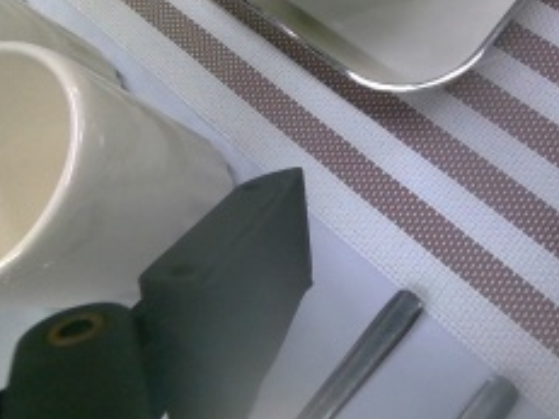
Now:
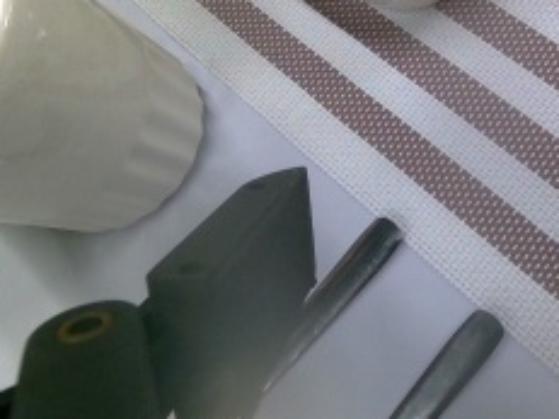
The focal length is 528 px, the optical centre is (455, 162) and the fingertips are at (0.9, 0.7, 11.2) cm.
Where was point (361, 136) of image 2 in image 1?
[381, 212]
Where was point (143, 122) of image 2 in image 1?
[183, 208]
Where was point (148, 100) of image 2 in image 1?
[188, 188]
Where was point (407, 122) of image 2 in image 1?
[423, 198]
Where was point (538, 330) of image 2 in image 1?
[549, 391]
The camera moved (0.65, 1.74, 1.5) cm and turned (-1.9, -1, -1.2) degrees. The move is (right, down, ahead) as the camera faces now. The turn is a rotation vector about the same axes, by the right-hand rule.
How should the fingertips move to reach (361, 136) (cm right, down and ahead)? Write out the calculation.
In image 1: (381, 212)
Lens distortion: small
Corrected for the turn = (381, 212) rotated by (1.9, 1, 1.2) degrees = (390, 193)
Shift in y = 193 - 136 = 57 px
Pixels from centre = 193 - 162 = 31 px
Depth = (focal length × move down - pixels from centre × move ahead) / shift = (528 × 1.74 - 31 × 1.5) / 57 = (918.72 - 46.5) / 57 = 872.22 / 57 = 15.3 cm
Right of the camera = (x - centre x) × depth / focal length = (361 - 455) × 15.3 / 528 = -2.7 cm
Down from the camera = (y - centre y) × depth / focal length = (136 - 162) × 15.3 / 528 = -0.8 cm
Offset = (right, down, depth) - fingertips = (-2.7, -0.8, 15.3) - (0.9, 0.7, 11.2) = (-3.6, -1.5, 4.1) cm
Would closing now pinch that exact spot? no
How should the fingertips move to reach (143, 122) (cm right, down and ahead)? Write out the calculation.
In image 1: (183, 208)
Lens distortion: small
Corrected for the turn = (183, 208) rotated by (1.9, 1, 1.2) degrees = (194, 185)
Shift in y = 185 - 122 = 63 px
Pixels from centre = 185 - 162 = 23 px
Depth = (focal length × move down - pixels from centre × move ahead) / shift = (528 × 1.74 - 23 × 1.5) / 63 = (918.72 - 34.5) / 63 = 884.22 / 63 = 14.0 cm
Right of the camera = (x - centre x) × depth / focal length = (143 - 455) × 14.0 / 528 = -8.3 cm
Down from the camera = (y - centre y) × depth / focal length = (122 - 162) × 14.0 / 528 = -1.1 cm
Offset = (right, down, depth) - fingertips = (-8.3, -1.1, 14.0) - (0.9, 0.7, 11.2) = (-9.2, -1.8, 2.8) cm
Would closing now pinch that exact spot? no
